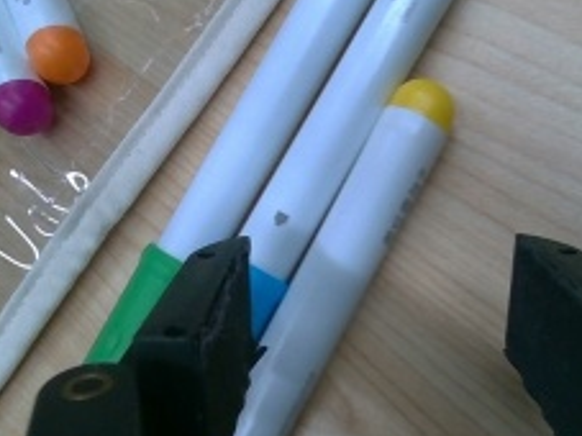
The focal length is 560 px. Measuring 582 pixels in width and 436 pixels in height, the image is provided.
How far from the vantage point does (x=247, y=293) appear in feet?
0.305

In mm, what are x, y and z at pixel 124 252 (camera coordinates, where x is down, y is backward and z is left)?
(9, -147, 42)

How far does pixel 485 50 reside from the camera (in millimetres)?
131

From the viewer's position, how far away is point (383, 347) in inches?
4.85

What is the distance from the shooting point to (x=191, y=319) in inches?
2.78

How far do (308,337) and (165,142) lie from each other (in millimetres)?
63

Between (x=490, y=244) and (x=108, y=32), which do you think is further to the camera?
(x=108, y=32)

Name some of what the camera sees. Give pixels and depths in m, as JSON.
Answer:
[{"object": "green marker", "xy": [283, 111], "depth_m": 0.130}, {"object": "blue marker", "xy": [370, 98], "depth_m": 0.124}, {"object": "yellow marker", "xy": [370, 216], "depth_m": 0.117}]

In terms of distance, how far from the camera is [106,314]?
145 mm

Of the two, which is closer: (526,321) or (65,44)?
(526,321)

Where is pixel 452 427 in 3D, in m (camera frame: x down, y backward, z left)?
(0.045, -0.115, -0.035)

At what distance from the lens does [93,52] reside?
165 mm

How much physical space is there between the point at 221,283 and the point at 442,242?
62 mm

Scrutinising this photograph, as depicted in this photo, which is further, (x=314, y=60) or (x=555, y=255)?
(x=314, y=60)

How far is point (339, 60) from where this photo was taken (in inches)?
5.23

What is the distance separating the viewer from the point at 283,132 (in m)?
0.130

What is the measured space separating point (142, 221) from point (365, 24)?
74 millimetres

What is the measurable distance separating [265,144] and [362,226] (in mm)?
31
